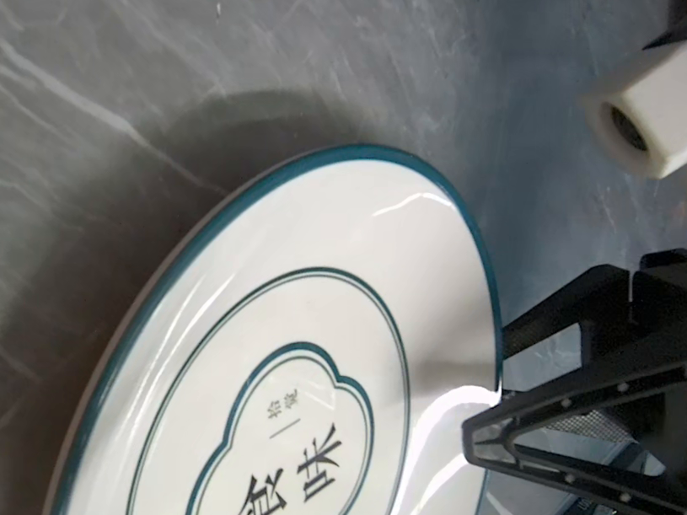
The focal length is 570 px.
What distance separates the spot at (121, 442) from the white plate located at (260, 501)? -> 6.0 centimeters
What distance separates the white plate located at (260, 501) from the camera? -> 16.8 centimeters
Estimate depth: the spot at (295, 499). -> 18.1 centimeters
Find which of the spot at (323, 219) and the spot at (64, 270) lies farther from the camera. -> the spot at (323, 219)
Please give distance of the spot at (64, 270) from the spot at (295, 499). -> 10.7 centimeters
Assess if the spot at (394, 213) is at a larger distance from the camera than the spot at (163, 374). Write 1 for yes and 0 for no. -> 1
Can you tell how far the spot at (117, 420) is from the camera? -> 12.2 centimeters
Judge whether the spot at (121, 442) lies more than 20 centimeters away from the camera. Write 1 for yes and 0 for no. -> 0
